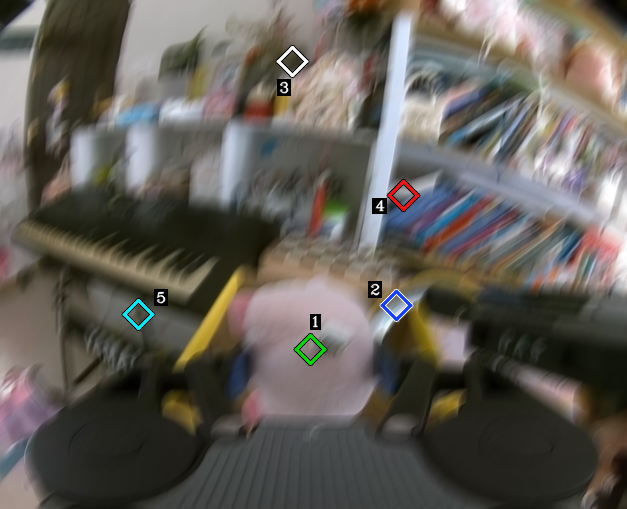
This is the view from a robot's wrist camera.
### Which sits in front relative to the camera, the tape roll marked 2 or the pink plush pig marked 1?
pink plush pig

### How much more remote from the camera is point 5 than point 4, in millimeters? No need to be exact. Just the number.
392

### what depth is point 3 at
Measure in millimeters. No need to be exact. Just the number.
655

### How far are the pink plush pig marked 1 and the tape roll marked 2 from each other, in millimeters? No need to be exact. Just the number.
82

